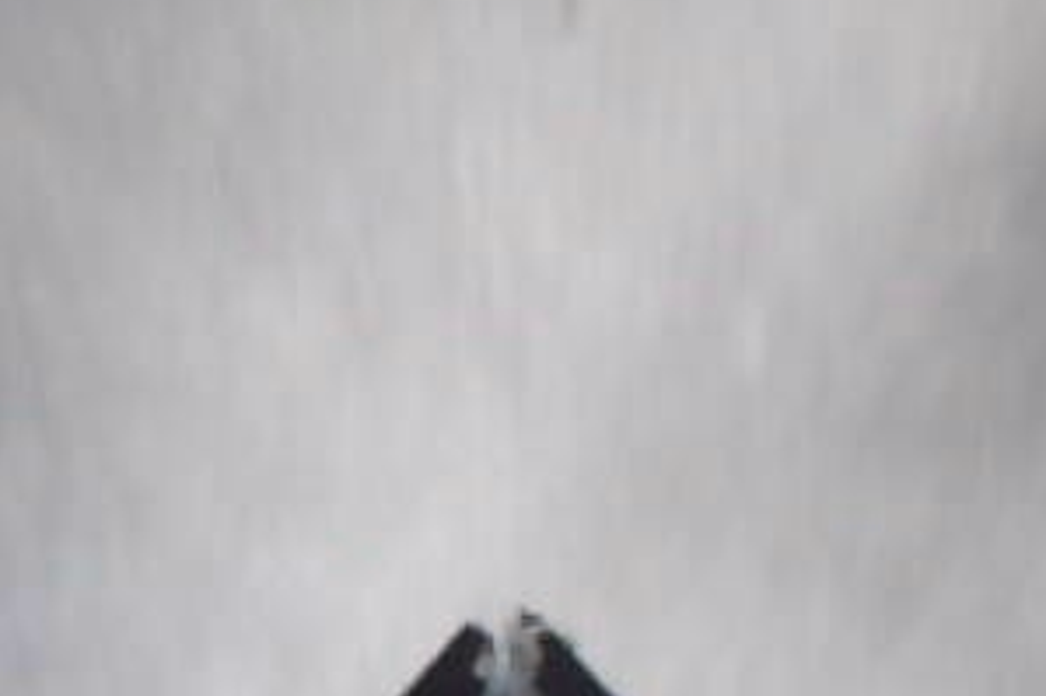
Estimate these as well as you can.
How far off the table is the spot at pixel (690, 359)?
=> 0.0 cm
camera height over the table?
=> 30.7 cm
